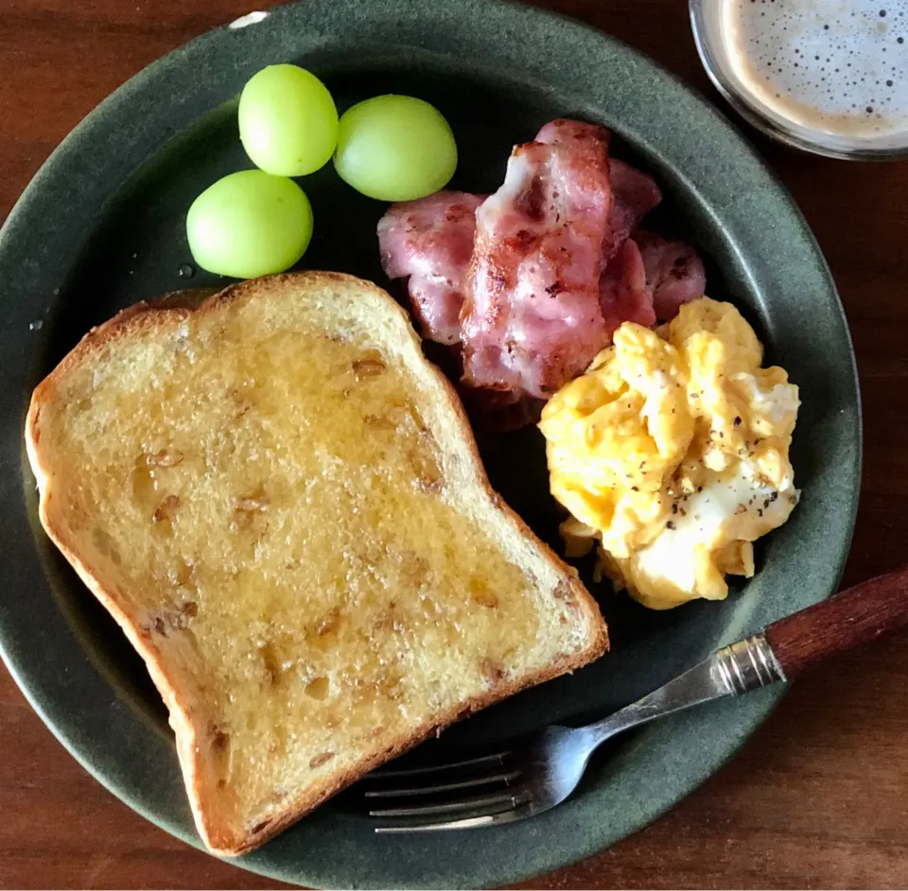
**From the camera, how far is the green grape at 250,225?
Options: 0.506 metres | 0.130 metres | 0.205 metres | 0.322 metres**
0.322 metres

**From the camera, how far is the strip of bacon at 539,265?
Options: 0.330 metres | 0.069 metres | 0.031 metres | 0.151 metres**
0.330 metres

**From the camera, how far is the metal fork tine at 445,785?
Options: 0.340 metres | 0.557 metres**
0.340 metres

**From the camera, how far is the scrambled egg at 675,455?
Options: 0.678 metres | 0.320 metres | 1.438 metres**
0.320 metres

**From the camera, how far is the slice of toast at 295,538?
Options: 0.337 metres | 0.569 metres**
0.337 metres

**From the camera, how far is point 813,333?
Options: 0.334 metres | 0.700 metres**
0.334 metres

